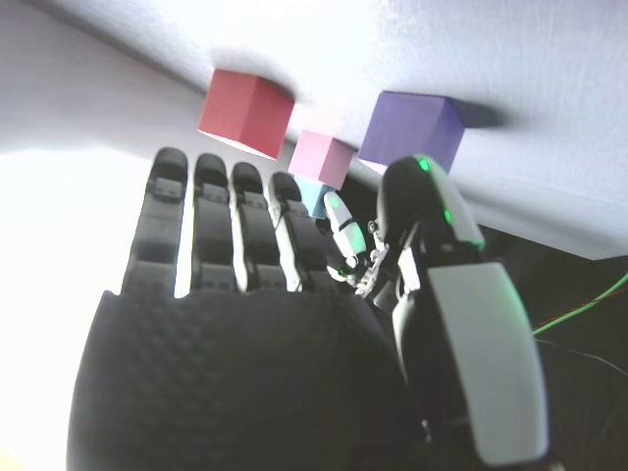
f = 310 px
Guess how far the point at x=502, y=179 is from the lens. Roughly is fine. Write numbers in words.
three hundred sixteen millimetres

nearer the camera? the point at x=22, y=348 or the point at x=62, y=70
the point at x=62, y=70

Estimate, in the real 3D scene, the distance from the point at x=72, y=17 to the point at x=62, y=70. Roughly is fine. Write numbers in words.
seventy-three millimetres

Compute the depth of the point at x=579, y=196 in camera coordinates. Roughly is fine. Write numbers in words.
two hundred seventy-three millimetres

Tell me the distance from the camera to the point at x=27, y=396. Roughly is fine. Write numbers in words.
four hundred sixty-one millimetres

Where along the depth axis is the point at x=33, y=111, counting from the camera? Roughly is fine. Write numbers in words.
three hundred forty-four millimetres

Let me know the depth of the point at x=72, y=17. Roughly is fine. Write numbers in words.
three hundred millimetres

